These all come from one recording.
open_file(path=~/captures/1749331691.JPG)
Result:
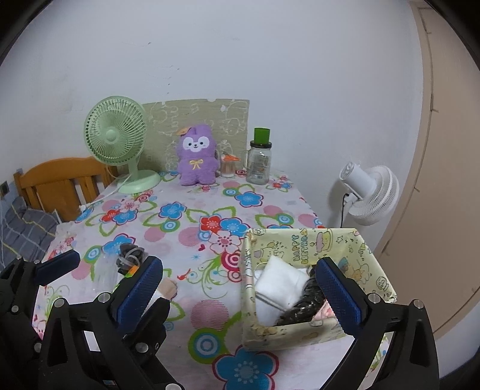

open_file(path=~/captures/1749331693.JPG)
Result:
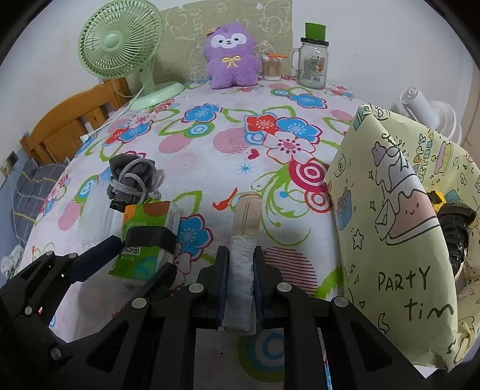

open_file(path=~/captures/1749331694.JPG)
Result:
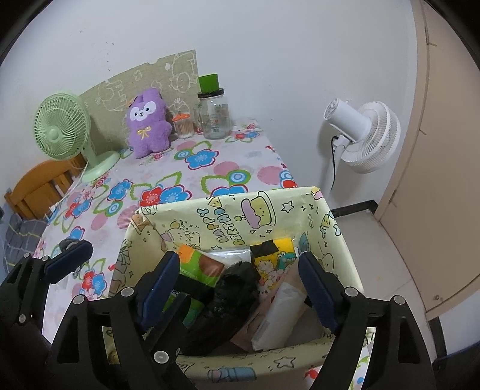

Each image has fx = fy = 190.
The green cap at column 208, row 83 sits 400mm from the camera.
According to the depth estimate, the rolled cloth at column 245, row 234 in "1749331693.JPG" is 113mm from the camera.
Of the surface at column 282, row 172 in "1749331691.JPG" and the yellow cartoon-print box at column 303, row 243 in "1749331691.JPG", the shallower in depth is the yellow cartoon-print box at column 303, row 243 in "1749331691.JPG".
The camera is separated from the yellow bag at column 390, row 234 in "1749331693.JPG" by 67mm.
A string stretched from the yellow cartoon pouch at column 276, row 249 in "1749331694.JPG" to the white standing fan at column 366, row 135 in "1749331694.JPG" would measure 552mm.
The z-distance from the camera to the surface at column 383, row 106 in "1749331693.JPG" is 487mm.
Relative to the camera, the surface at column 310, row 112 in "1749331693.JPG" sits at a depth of 288mm.
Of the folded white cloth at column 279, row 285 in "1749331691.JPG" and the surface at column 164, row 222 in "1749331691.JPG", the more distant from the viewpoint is the surface at column 164, row 222 in "1749331691.JPG".
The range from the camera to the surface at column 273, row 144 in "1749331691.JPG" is 708mm.
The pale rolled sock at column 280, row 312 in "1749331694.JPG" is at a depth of 132mm.
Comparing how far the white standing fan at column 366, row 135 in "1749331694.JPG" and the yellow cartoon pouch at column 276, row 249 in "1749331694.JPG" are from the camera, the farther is the white standing fan.
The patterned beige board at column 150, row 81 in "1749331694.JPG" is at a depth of 458mm.
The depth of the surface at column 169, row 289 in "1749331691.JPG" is 264mm.
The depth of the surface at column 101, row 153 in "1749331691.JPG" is 425mm.
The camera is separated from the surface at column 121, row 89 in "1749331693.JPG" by 446mm.
